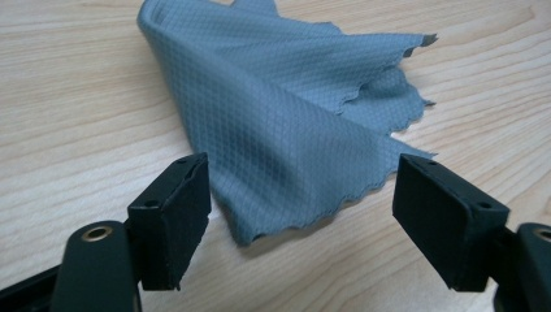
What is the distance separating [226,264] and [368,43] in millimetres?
128

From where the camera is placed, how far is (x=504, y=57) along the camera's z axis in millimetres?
192

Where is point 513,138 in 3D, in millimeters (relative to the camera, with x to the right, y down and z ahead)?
(131, -10, 154)

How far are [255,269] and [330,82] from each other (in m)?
0.101

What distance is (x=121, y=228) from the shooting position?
0.212 feet

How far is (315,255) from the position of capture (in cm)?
11.1

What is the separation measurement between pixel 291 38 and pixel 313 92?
3.5cm

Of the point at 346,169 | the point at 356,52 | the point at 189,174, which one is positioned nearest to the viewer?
the point at 189,174

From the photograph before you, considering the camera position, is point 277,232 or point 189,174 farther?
point 277,232

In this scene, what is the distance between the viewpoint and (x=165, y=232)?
0.214 ft

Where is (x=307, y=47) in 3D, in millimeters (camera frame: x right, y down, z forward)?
(16, -55, 143)

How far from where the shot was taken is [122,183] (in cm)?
11.9

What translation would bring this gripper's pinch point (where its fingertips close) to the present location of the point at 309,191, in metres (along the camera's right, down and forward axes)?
(0.005, 0.007, 0.003)

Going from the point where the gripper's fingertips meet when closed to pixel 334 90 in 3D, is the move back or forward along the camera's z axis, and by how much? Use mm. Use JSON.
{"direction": "forward", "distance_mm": 39}

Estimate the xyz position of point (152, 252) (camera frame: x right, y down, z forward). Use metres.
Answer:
(-0.029, 0.023, 0.067)

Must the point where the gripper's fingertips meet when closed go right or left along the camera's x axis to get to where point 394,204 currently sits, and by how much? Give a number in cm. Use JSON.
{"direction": "right", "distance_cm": 3.2}

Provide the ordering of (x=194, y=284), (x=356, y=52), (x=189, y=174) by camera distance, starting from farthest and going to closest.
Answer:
1. (x=356, y=52)
2. (x=194, y=284)
3. (x=189, y=174)

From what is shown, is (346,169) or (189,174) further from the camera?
(346,169)

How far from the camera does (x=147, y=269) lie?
0.068 metres

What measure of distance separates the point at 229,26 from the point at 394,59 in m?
0.091

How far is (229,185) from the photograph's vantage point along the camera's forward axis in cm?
11.8

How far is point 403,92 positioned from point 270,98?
9.0cm

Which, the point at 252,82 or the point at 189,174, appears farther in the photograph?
the point at 252,82

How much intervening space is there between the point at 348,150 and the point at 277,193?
0.129 feet

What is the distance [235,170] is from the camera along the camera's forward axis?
0.394 ft

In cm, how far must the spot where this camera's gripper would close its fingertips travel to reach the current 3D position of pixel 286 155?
0.9

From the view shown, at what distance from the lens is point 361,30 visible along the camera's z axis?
0.193m
